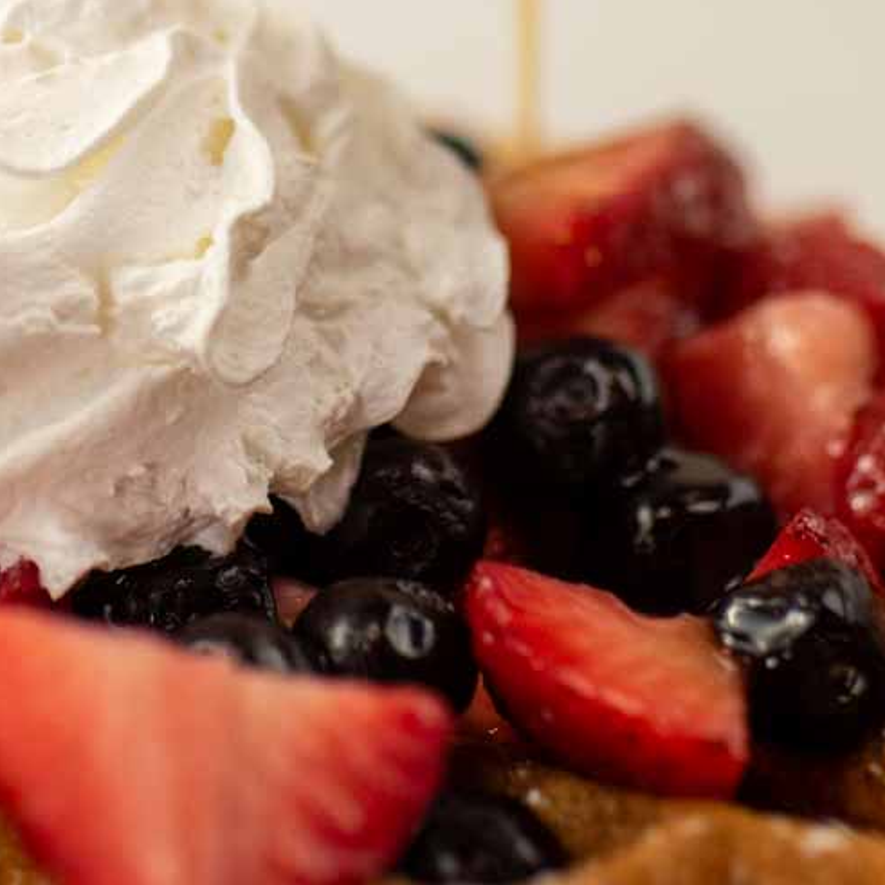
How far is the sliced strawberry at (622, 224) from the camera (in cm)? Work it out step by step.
Edge pixels: (506, 251), (753, 207)
Physical size ≈ 2.0 cm
Size in the image = √((753 - 506)² + (251 - 207)²) = 251 px
Focal length ≈ 5970 px
Depth = focal length × physical size / size in the image = 5970 × 2.0 / 251 = 47.6 cm
